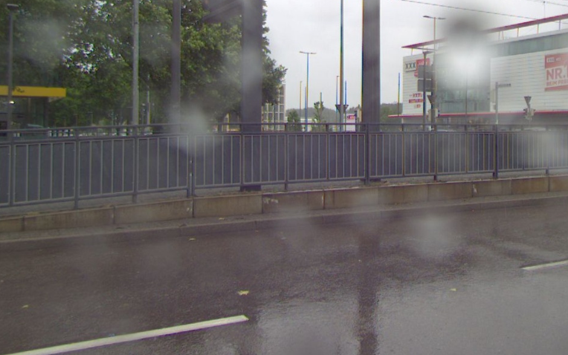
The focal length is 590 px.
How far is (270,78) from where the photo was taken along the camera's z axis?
57.4 metres

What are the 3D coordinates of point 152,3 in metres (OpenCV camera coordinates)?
(-7.65, -9.79, 34.84)

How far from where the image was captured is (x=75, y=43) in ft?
119

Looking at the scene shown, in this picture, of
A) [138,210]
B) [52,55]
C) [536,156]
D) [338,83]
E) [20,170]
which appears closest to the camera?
[20,170]

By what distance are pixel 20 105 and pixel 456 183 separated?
50.8 m

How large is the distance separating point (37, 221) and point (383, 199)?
497 centimetres

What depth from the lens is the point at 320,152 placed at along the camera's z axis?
9.04m

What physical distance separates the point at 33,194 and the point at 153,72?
30734 mm

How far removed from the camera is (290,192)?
8645 mm

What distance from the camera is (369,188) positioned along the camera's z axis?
9326 millimetres

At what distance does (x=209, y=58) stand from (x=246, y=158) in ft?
95.5

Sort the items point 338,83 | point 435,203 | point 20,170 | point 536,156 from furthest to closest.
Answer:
point 338,83, point 536,156, point 435,203, point 20,170

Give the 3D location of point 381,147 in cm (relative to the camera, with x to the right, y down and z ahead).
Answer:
(158, -45, 951)

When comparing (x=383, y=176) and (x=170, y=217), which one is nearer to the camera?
(x=170, y=217)

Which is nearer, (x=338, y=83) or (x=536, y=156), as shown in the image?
(x=536, y=156)

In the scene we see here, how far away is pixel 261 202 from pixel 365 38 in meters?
3.28

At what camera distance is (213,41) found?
1448 inches

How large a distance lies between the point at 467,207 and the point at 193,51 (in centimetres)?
3050

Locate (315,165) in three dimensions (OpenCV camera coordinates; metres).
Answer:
(0.50, -0.18, 9.07)

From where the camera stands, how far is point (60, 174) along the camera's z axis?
7478mm

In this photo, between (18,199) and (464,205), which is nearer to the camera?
(18,199)

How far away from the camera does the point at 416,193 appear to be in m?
9.74

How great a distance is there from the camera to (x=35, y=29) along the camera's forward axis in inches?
1236
